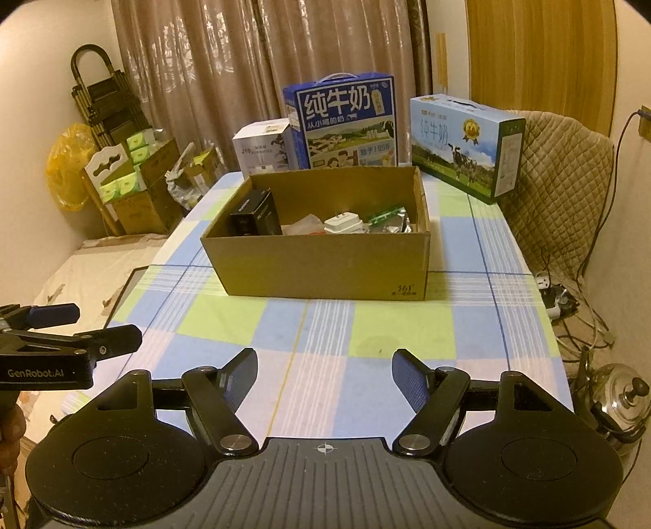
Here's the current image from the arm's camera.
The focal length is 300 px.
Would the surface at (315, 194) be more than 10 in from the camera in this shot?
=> yes
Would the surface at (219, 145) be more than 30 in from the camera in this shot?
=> yes
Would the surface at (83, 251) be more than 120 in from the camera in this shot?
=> no
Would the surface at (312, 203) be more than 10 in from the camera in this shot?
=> yes
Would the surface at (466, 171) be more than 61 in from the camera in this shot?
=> no
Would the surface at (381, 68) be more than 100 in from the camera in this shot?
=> no
